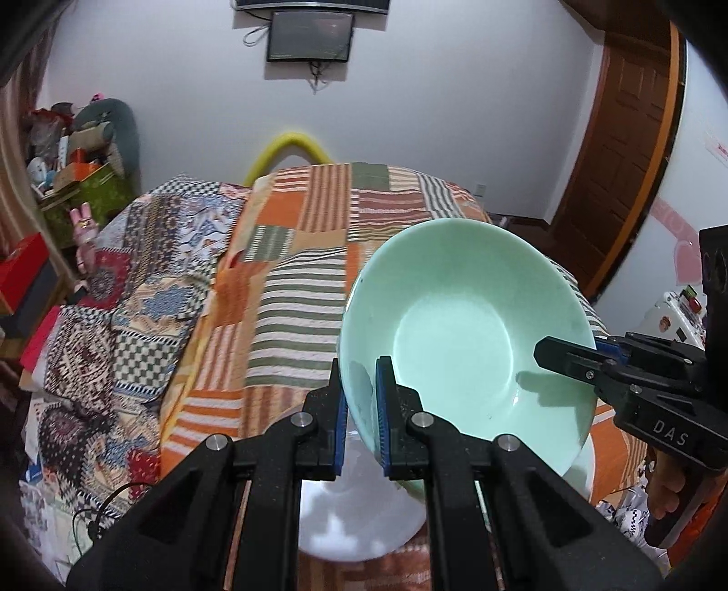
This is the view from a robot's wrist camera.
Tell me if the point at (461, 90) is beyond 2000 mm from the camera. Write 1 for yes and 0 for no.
0
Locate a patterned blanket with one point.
(136, 296)
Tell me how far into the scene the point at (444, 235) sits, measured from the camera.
144 mm
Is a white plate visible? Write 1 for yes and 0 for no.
1
